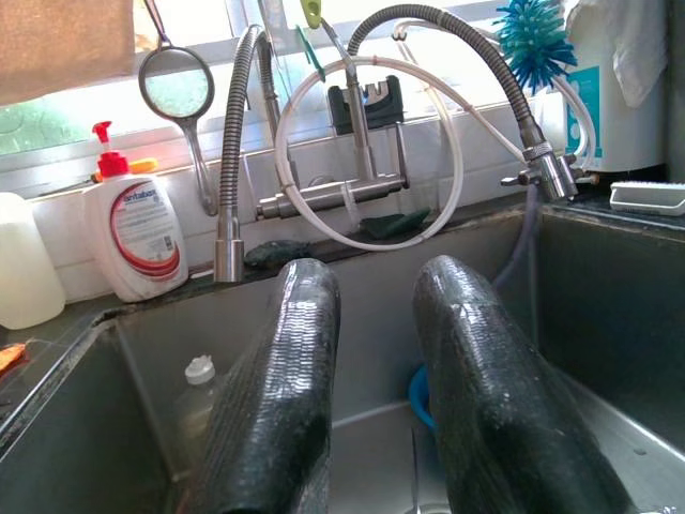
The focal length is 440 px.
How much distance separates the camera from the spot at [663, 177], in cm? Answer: 46.4
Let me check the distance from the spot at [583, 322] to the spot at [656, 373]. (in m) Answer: 0.092
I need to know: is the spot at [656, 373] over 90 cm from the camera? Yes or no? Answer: No.
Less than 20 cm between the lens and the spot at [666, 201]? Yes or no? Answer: No.
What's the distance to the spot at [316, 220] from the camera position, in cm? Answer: 47.5
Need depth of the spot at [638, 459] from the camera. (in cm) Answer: 41.6
